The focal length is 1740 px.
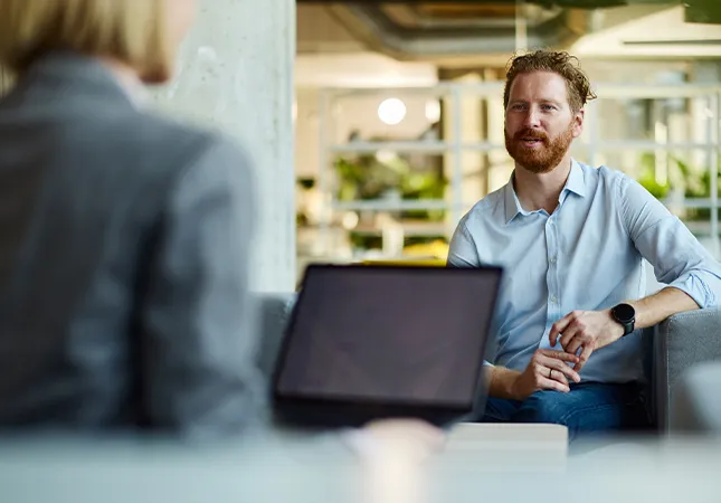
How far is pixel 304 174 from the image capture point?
2616 cm

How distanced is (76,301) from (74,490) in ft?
1.60

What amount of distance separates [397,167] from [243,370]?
1264 cm

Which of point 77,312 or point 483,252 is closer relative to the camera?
point 77,312

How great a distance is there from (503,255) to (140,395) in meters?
3.17

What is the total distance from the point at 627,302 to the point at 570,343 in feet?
1.03

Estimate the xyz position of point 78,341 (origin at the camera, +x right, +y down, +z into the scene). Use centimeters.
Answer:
(-21, 7, 131)

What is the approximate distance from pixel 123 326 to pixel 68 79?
0.24m

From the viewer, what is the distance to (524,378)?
3.99 m

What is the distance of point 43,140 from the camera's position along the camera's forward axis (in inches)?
54.0

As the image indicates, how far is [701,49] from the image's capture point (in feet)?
45.4

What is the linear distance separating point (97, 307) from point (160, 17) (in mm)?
273

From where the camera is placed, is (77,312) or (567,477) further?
(77,312)

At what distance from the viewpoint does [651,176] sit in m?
13.0

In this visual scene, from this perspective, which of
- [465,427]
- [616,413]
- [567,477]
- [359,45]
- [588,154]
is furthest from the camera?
[359,45]

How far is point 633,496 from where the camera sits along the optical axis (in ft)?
2.59

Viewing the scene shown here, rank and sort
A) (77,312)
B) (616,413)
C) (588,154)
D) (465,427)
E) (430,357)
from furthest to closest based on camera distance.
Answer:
(588,154) > (616,413) > (465,427) > (430,357) > (77,312)

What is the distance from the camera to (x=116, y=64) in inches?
58.2

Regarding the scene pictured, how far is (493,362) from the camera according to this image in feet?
14.5

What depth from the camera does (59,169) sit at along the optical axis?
4.37 feet

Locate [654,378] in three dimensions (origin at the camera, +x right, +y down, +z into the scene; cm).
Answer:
(74, 32, 440)

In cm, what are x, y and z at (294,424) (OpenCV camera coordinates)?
(-8, 20, 204)

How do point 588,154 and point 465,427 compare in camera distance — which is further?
point 588,154
